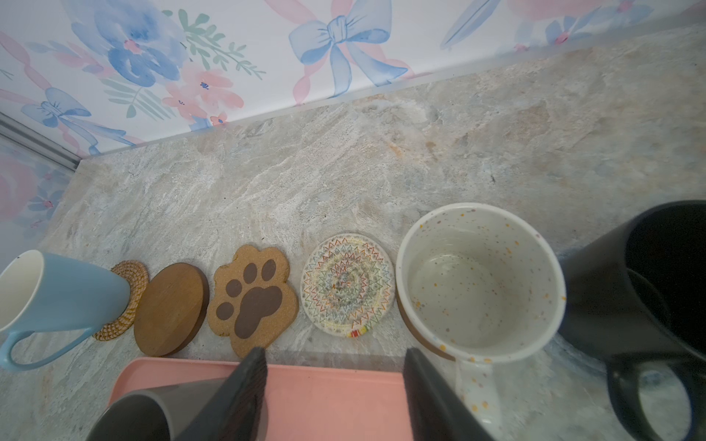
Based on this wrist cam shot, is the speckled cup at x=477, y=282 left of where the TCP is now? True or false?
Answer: false
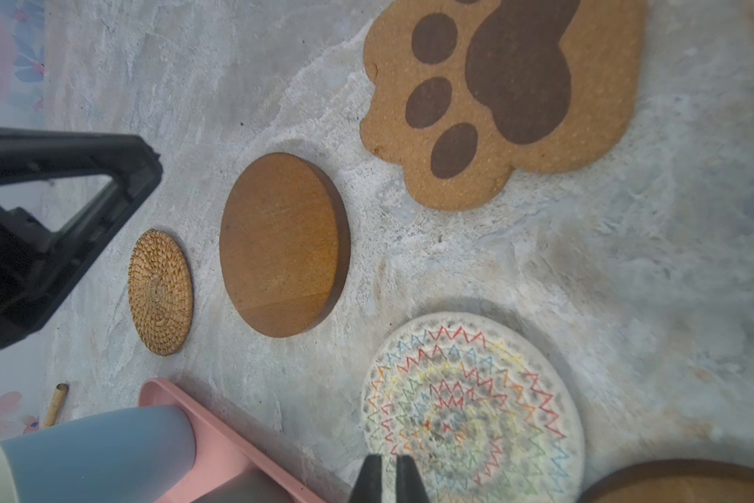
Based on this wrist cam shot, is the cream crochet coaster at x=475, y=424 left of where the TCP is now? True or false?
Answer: false
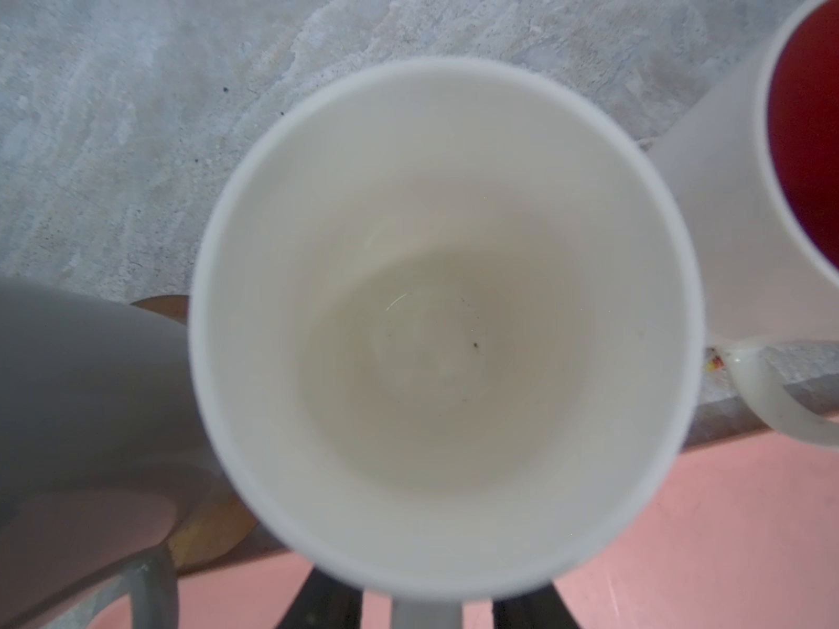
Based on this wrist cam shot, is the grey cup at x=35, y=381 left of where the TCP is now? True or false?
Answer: true
